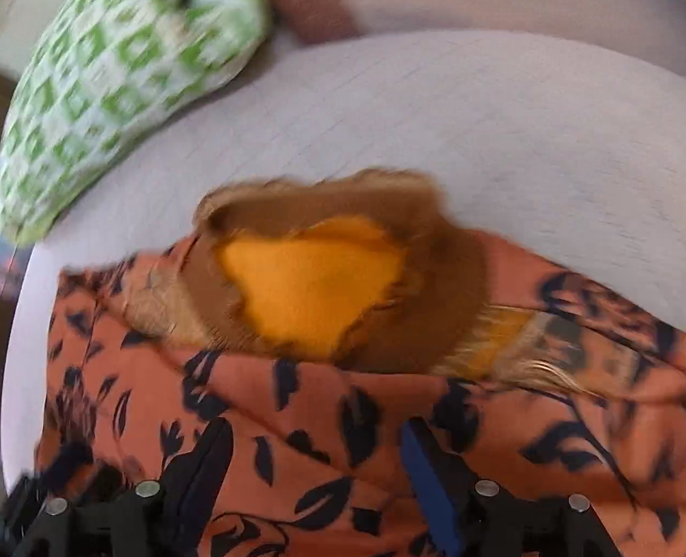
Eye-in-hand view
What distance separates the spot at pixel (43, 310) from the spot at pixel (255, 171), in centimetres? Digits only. 33.5
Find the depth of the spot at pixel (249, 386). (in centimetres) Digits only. 13.7
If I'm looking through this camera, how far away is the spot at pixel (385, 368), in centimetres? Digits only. 12.8
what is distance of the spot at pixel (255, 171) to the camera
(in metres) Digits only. 0.196
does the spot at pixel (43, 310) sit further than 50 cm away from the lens No
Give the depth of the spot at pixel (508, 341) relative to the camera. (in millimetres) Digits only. 112
